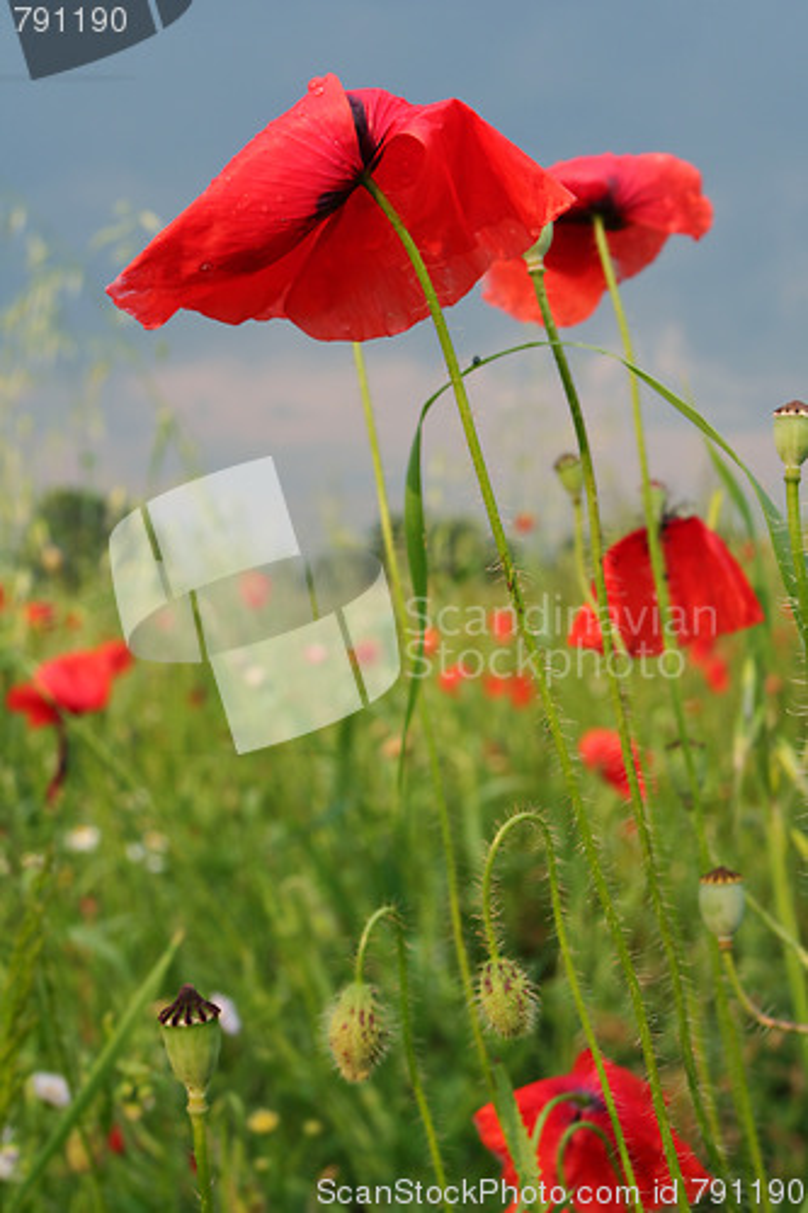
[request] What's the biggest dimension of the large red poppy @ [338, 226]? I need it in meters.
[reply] 0.075 m or so.
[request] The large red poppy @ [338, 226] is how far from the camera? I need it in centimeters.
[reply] The depth is 32.6 cm.
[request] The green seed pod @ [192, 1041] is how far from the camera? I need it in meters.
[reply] That's 0.272 m.
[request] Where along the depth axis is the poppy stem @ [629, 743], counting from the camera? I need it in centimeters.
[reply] It's roughly 29.3 cm from the lens.
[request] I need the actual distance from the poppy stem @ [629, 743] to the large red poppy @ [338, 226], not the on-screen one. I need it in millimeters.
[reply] Around 107 mm.
